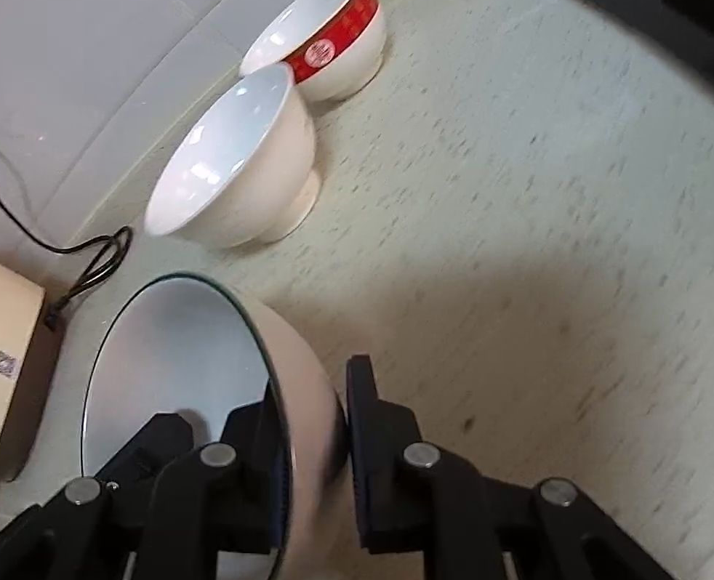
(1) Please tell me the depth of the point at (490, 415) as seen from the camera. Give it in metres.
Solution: 0.124m
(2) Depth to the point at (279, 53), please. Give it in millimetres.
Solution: 292mm
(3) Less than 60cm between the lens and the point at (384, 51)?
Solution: yes
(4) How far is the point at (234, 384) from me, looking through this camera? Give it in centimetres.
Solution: 16.0cm
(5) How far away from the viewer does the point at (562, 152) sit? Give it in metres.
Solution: 0.147m
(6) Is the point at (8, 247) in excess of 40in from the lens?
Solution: no
